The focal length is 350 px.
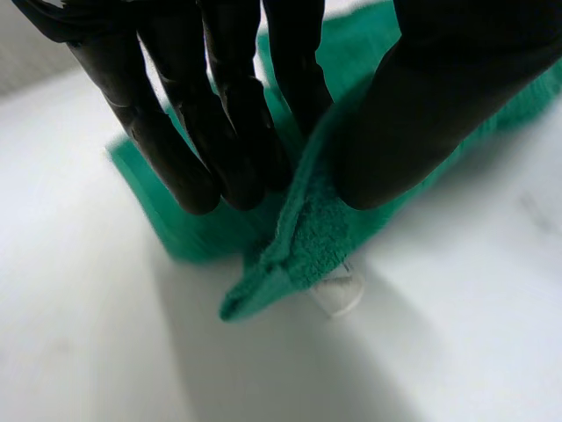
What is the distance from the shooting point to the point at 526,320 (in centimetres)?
21.9

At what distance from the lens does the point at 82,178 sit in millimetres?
392

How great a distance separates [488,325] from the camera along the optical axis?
0.220m

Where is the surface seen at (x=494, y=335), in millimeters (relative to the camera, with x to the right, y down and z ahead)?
(135, 77, 216)

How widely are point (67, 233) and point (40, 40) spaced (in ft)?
1.370

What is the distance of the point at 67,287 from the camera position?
29.8 centimetres

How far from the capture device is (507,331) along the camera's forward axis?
217 mm

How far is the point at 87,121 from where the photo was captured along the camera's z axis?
474 millimetres

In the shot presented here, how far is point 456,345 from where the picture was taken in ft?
0.708

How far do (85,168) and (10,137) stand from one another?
162mm

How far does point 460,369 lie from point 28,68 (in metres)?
0.727

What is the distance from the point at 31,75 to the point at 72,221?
39.4 cm

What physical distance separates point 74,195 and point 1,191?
8.9 centimetres

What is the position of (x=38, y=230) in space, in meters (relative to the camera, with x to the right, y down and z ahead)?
(-0.245, 0.017, 0.344)

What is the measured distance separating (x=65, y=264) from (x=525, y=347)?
0.366 m

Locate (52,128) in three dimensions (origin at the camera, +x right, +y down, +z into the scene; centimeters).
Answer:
(-31.8, -11.8, 47.3)

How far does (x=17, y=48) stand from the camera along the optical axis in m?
0.552

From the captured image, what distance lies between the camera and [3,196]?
0.379 m
